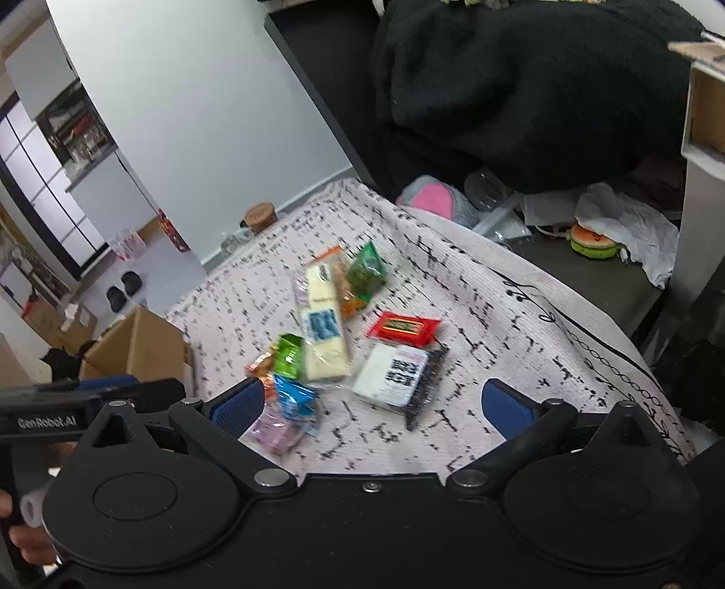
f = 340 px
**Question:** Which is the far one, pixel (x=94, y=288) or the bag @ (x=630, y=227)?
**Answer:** Pixel (x=94, y=288)

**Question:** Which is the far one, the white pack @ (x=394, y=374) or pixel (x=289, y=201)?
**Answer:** Pixel (x=289, y=201)

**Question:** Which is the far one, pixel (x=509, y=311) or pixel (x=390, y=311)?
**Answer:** Pixel (x=390, y=311)

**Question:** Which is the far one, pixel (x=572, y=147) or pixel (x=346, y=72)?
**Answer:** Pixel (x=346, y=72)

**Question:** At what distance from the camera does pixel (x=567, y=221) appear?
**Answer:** About 0.328m

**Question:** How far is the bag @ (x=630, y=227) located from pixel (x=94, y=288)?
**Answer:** About 3.076m

